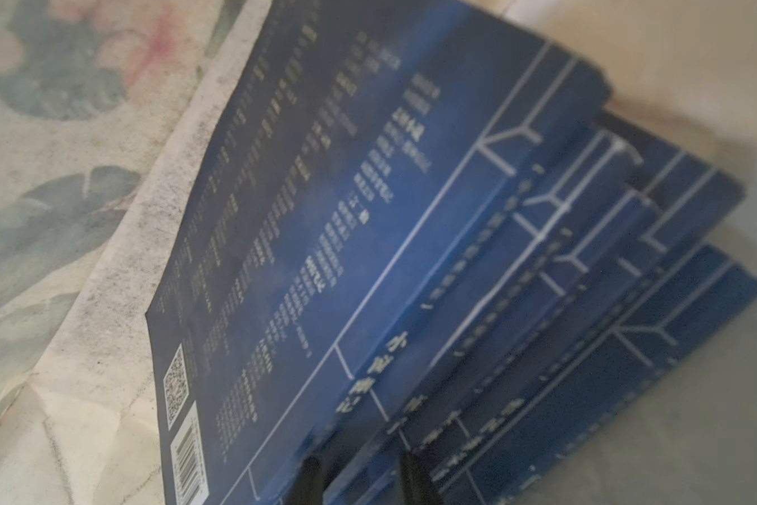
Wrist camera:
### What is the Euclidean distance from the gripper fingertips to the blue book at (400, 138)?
Roughly 74 millimeters.

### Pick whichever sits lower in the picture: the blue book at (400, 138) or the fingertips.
The fingertips.

